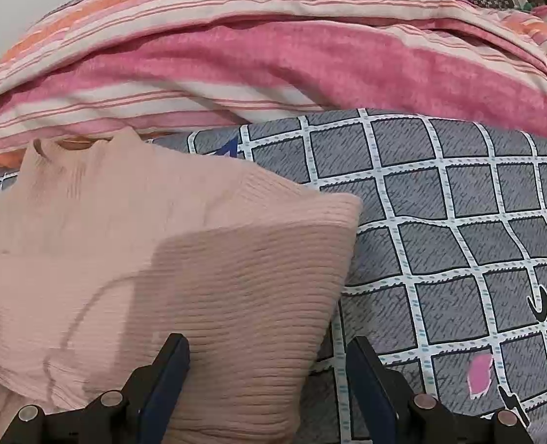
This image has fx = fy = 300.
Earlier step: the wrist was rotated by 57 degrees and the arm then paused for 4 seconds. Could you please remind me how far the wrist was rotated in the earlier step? The wrist was rotated by 57 degrees.
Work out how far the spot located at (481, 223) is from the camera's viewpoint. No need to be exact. 16 cm.
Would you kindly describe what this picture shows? A pale pink ribbed fabric item lies on a dark grey cloth with a white grid pattern, with a pink, white and orange striped fabric behind it and black gripper fingers at the bottom edge.
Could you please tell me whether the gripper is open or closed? It is open
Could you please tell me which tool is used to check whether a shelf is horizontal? A spirit level
